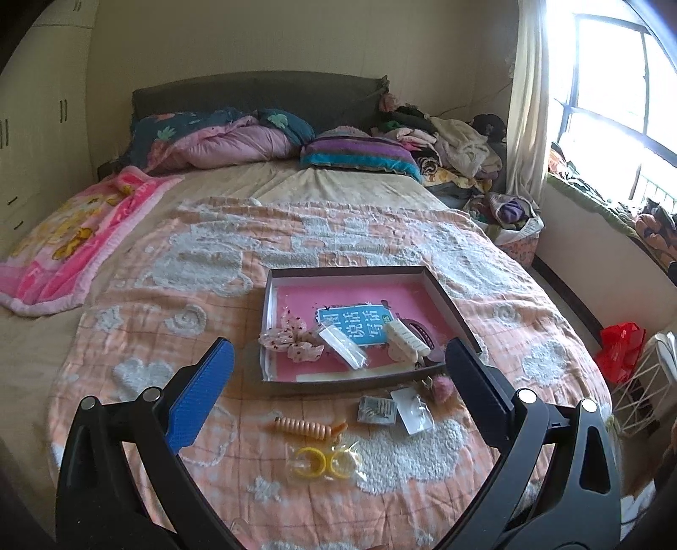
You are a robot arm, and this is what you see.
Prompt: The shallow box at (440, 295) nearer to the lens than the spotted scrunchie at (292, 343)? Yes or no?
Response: No

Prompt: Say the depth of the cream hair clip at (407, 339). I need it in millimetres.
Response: Roughly 341 mm.

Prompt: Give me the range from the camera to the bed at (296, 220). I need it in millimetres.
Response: Estimated at 681 mm.

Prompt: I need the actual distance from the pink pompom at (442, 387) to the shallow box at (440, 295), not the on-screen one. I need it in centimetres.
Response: I'd say 19.5 cm.

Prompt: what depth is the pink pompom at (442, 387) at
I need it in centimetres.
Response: Around 28.8 cm.

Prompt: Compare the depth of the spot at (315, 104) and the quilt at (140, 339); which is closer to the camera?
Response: The quilt at (140, 339) is closest.

